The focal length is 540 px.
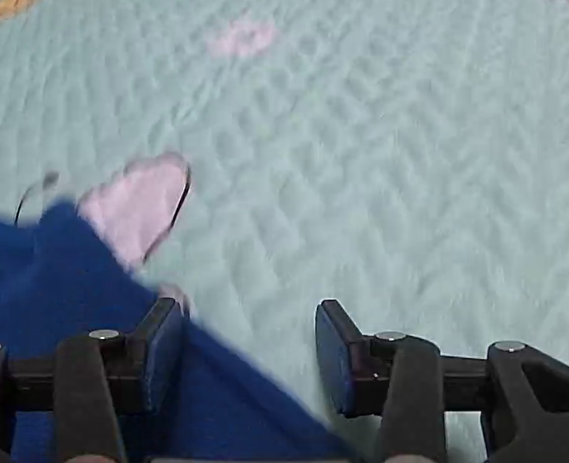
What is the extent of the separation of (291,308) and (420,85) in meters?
0.141

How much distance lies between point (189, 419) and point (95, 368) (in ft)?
0.195

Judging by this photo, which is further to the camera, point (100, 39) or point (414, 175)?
point (100, 39)

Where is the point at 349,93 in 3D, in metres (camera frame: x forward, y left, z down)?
(0.258, -0.032, -0.067)

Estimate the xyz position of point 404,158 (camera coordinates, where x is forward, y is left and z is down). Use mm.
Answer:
(218, -49, -29)

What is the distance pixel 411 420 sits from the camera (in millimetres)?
72

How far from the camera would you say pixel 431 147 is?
220 millimetres

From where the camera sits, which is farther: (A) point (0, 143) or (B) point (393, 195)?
(A) point (0, 143)

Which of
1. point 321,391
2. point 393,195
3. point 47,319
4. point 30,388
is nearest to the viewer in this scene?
point 30,388

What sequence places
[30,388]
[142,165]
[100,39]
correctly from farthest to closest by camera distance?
[100,39] → [142,165] → [30,388]

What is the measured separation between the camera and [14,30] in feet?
1.355

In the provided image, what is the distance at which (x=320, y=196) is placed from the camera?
0.685 ft

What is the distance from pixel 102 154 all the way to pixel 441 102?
16.5 centimetres

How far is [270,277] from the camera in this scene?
0.184m

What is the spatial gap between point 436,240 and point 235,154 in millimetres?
99

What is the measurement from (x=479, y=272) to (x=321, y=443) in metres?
0.080

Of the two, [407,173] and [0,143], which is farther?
[0,143]

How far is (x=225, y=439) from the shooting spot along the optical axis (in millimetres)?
131

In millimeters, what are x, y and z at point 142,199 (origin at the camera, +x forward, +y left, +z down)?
(225, 60, -13)

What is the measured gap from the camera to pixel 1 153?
272mm

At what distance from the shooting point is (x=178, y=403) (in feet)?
0.457

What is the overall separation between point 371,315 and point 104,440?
0.371 feet

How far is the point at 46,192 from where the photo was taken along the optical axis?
0.238m
